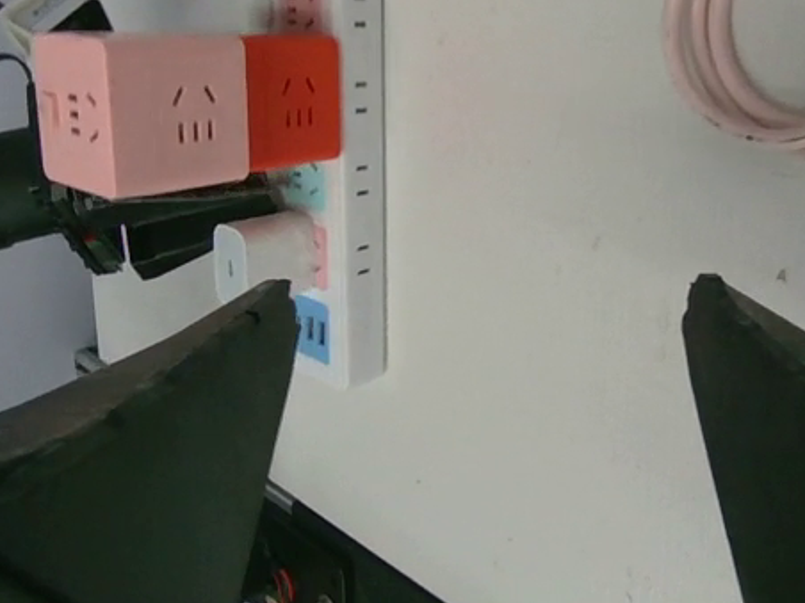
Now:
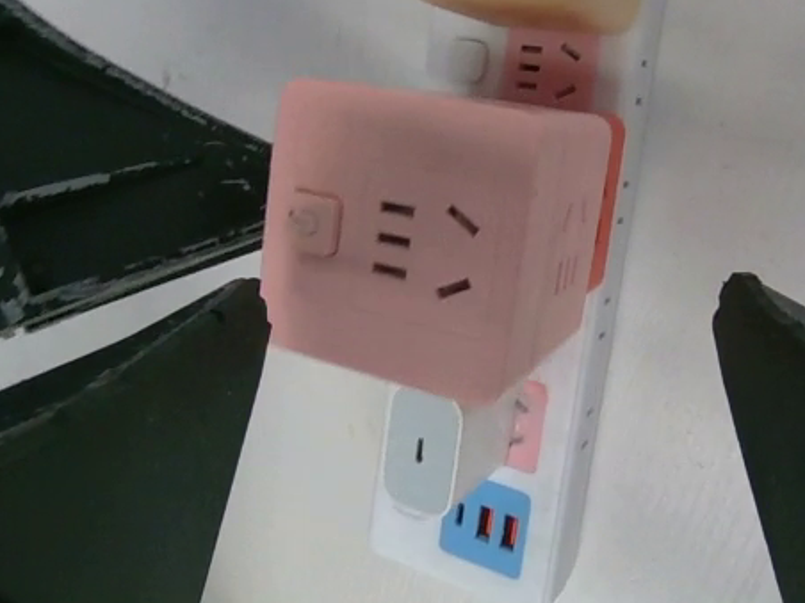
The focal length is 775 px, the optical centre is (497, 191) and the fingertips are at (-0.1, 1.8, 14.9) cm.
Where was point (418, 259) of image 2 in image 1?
[82, 123]
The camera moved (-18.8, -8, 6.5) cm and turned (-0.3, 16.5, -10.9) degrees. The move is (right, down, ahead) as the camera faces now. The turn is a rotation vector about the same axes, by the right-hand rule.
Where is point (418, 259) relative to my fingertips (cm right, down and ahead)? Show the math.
Match in image 1: (82, 123)
Lens distortion: small
Without the rotation = (82, 123) rotated by (0.3, -16.5, 10.9) degrees = (-240, -18)
Parallax in x = -240 − 418 = -658 px
Pixels from centre = -240 − 497 = -737 px
Depth = (focal length × move right − pixels from centre × move ahead) ÷ parallax = (775 × (-18.8) − (-737) × 6.5) ÷ (-658) = (-14570 − (-4790.5)) ÷ (-658) = -9779.5 ÷ (-658) = 14.9 cm
Right of the camera = (x − centre x) × depth ÷ focal length = (418 − 497) × 14.9 ÷ 775 = -1.5 cm
Down from the camera = (y − centre y) × depth ÷ focal length = (259 − 191) × 14.9 ÷ 775 = 1.3 cm
Offset = (right, down, depth) − fingertips = (-1.5, 1.3, 14.9) − (-0.1, 1.8, 14.9) = (-1.4, -0.5, 0.0) cm
Is that point where the fingertips would close? yes
